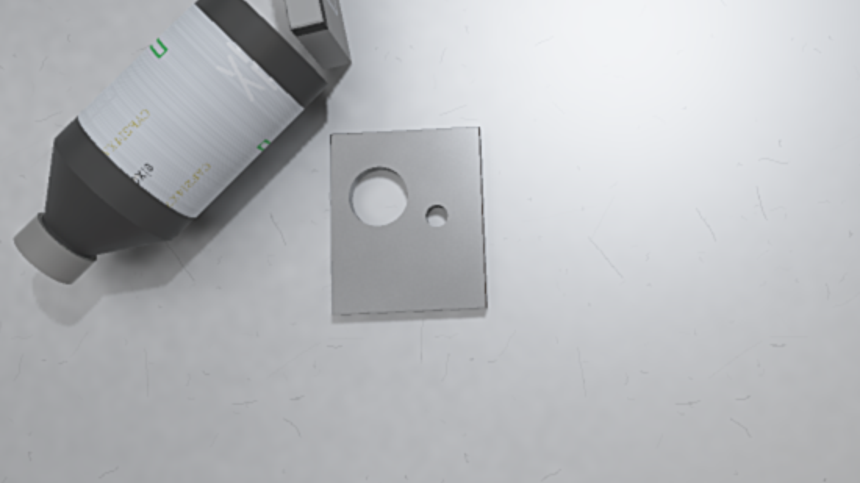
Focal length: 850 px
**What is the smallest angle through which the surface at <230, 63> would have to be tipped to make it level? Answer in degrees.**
19

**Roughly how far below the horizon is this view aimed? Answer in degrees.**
81

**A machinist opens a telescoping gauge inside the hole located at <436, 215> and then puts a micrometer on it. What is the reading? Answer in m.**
0.010

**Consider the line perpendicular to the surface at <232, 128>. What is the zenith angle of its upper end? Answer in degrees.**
54

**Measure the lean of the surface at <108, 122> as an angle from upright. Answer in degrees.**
76

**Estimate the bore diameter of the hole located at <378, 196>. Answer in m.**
0.026

